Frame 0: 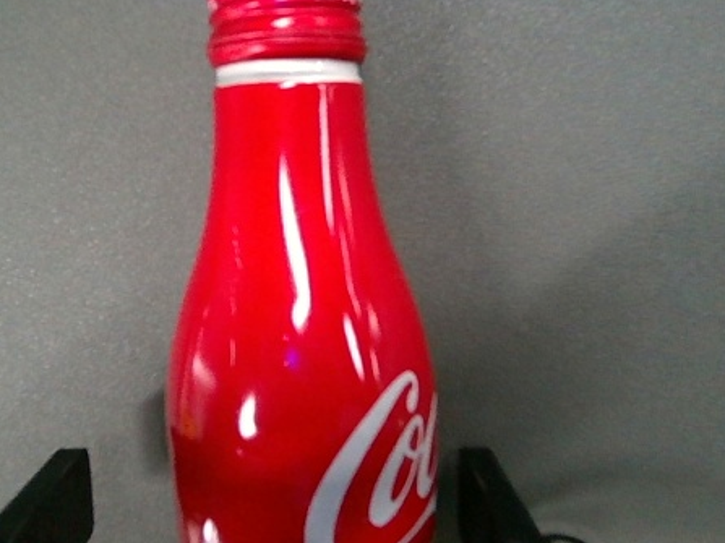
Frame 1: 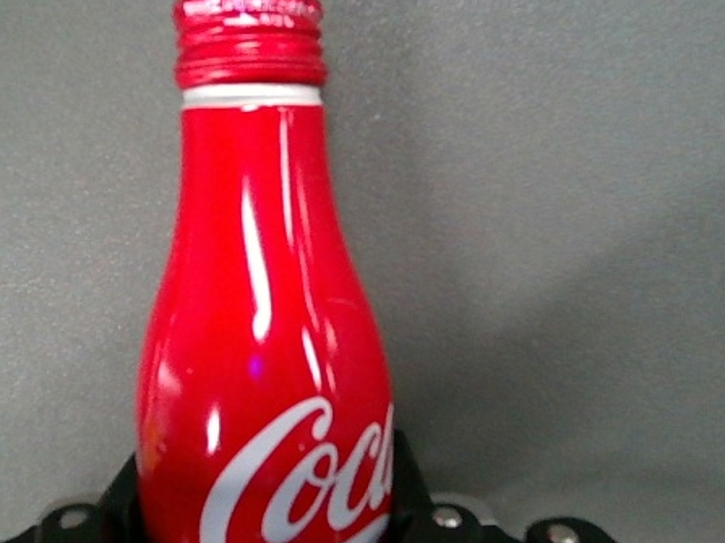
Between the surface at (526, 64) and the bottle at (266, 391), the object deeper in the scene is the surface at (526, 64).
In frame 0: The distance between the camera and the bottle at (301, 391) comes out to 9.8 cm.
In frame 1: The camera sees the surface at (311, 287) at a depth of 10.6 cm.
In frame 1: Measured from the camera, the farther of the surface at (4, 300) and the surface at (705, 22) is the surface at (4, 300).
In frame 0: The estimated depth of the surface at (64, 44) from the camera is 13.8 cm.
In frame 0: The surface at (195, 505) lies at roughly 10.8 cm from the camera.
